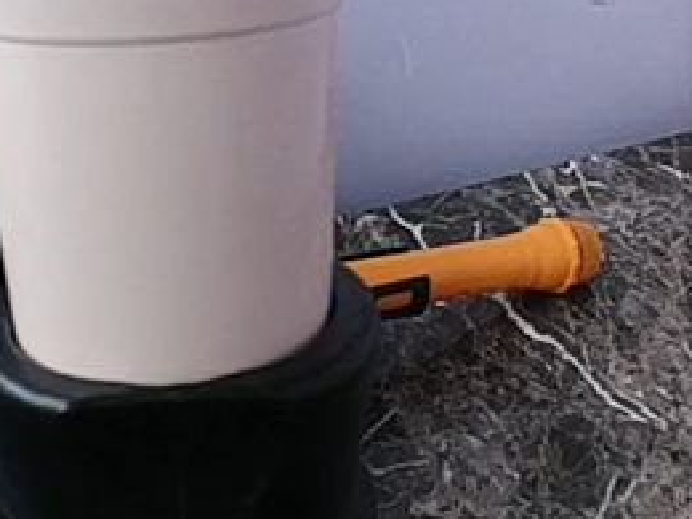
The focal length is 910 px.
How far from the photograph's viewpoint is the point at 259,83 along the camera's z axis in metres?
0.073

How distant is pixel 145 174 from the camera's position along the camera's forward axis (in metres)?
0.072

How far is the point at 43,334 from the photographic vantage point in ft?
0.263

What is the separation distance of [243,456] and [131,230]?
2.3 centimetres

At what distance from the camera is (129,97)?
6.9 centimetres

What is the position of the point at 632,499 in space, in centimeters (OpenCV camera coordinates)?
(15.4, 12.5, 45.8)

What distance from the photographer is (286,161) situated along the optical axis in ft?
0.258

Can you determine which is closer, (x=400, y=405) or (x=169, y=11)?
(x=169, y=11)

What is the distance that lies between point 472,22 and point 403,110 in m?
0.091

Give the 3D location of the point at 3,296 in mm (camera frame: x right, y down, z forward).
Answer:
(-36, 4, 92)

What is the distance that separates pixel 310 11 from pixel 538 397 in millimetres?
479

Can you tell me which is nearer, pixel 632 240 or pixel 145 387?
pixel 145 387

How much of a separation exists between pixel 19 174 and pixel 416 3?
2.129 ft

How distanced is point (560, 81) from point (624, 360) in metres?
0.308

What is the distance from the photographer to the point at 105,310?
7.7 centimetres

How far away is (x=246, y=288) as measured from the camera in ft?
0.263

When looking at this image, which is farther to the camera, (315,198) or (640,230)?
(640,230)

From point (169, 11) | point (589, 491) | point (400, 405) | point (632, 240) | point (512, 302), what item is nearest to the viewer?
point (169, 11)

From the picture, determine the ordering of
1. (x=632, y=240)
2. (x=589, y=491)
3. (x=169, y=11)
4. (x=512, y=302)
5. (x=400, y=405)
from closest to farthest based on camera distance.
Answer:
1. (x=169, y=11)
2. (x=589, y=491)
3. (x=400, y=405)
4. (x=512, y=302)
5. (x=632, y=240)

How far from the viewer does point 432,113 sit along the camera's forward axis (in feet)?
2.445

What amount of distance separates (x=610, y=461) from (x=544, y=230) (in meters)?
0.165

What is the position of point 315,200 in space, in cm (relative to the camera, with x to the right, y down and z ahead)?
(-0.3, -0.5, 8.4)

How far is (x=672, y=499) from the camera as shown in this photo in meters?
0.455
